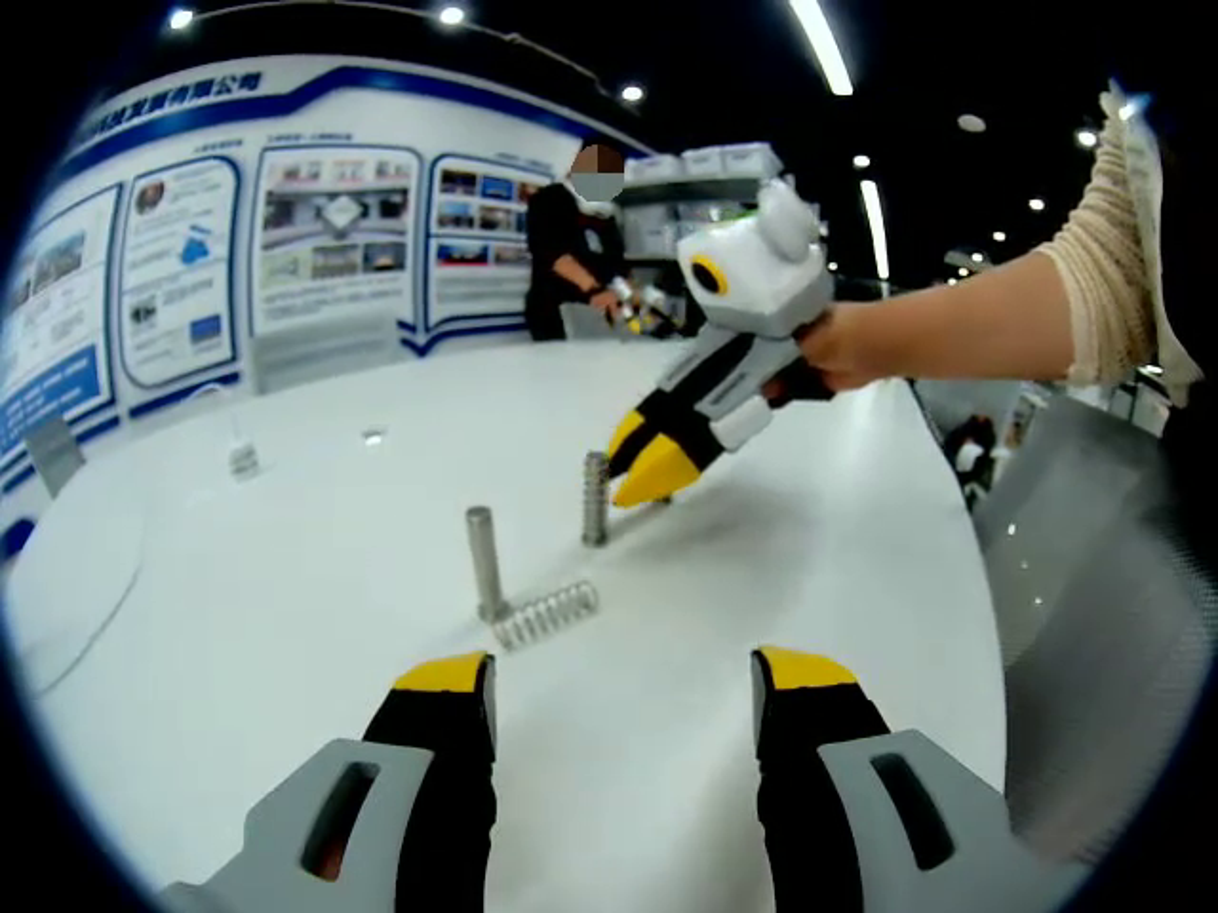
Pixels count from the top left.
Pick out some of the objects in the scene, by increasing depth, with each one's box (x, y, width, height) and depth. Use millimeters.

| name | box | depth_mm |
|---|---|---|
| small metal part | [466, 506, 46, 118] | 180 |
| metal spring | [493, 580, 106, 72] | 182 |
| small metal part | [582, 451, 27, 97] | 231 |
| gray chair | [560, 302, 64, 38] | 1437 |
| white storage box | [723, 143, 59, 36] | 1811 |
| white storage box | [681, 146, 42, 33] | 2007 |
| white storage box | [624, 154, 61, 31] | 2298 |
| white storage box | [622, 204, 54, 53] | 2523 |

